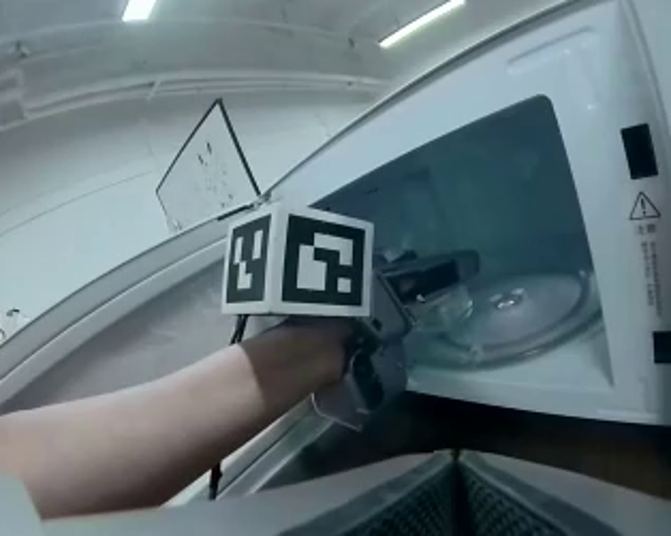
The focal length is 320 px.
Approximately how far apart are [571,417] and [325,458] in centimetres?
24.3

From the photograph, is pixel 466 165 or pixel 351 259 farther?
pixel 466 165

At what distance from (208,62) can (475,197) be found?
3.927 m

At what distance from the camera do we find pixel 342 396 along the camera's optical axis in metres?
0.235

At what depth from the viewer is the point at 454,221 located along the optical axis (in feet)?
1.586

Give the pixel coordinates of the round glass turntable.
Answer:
(520, 312)

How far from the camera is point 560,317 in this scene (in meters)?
0.239

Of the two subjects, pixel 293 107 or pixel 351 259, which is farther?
pixel 293 107

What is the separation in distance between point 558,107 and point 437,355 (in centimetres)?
24.4

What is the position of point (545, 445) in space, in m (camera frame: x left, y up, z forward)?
(-0.144, -0.132, 0.179)

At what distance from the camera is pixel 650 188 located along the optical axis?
9.1 centimetres

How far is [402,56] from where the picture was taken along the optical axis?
488.7 cm

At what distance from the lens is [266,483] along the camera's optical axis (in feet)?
1.029

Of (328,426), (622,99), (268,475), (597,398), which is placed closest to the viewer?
(622,99)

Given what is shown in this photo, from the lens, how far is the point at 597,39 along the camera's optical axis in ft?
0.283

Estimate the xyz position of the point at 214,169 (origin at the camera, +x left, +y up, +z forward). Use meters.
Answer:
(0.663, 0.521, 1.807)

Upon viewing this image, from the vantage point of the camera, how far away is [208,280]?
0.325 metres

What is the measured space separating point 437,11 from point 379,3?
1138 mm
